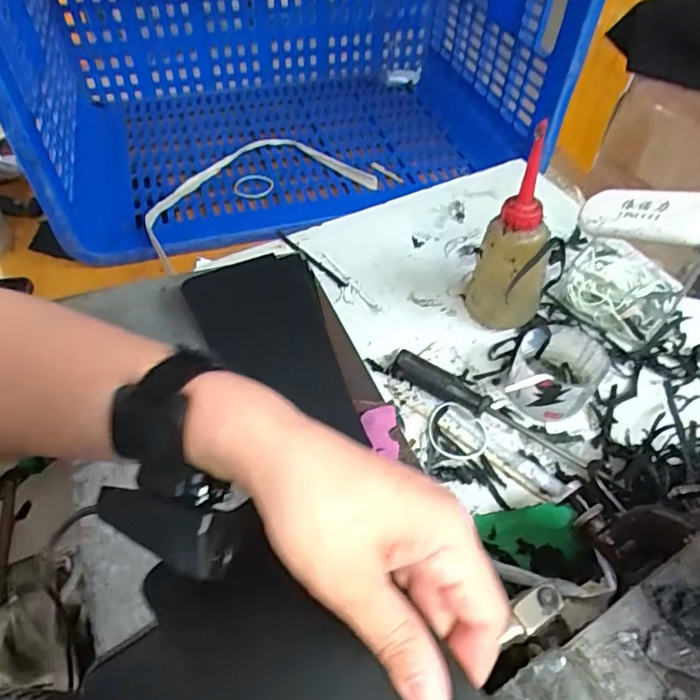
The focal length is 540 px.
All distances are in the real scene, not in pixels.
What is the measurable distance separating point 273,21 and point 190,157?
324mm

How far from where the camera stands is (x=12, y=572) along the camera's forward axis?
90.1 cm

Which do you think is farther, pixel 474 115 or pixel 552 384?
pixel 474 115

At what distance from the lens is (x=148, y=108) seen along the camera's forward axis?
2.689ft

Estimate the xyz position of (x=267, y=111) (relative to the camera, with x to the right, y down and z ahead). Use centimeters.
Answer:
(-13.5, -39.0, 88.1)

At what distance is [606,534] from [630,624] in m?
0.139

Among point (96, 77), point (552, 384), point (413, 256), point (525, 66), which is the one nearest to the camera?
point (552, 384)

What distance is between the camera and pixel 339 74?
0.888 m

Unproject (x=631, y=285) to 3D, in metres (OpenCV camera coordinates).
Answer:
(0.274, -0.063, 0.526)

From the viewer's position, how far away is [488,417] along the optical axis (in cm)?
45.6

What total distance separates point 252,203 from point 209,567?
1.783 ft

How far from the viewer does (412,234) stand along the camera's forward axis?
59.6 cm

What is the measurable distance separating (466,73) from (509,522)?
27.30 inches

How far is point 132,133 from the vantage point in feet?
2.536

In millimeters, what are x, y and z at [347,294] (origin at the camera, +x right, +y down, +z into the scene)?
(-2, -55, 540)

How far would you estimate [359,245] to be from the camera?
0.593 m

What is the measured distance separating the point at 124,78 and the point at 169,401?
0.761 meters

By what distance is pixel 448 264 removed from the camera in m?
0.574

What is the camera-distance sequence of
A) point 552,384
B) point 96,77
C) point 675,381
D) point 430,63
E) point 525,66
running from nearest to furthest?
point 552,384
point 675,381
point 525,66
point 96,77
point 430,63

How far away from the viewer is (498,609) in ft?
0.676

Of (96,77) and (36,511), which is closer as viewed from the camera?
(96,77)

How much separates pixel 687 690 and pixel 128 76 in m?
0.920

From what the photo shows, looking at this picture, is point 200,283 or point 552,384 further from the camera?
point 200,283
